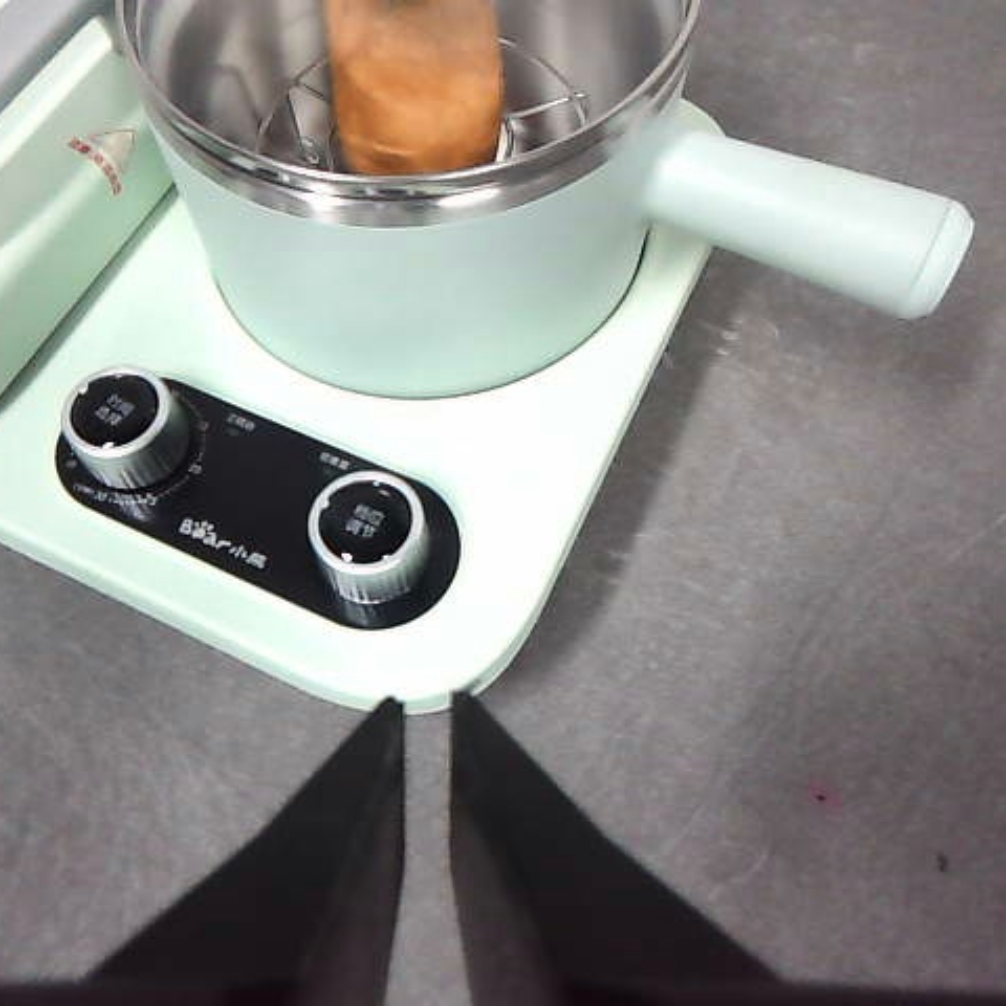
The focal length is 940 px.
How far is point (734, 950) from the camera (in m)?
0.070
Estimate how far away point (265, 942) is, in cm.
7.0
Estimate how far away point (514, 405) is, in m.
0.301
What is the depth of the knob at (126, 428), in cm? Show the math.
True span ≈ 3.8 cm
Edges: (89, 377), (164, 478)
Span in the image = √((164 - 89)² + (478 - 377)²) = 126 px
Distance = focal length × true span / span in the image = 940 × 3.8 / 126 = 28.3 cm
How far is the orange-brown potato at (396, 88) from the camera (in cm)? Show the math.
True span ≈ 4.7 cm
Edges: (334, 88), (501, 88)
Span in the image = 501 - 334 = 167 px
Distance = focal length × true span / span in the image = 940 × 4.7 / 167 = 26.5 cm
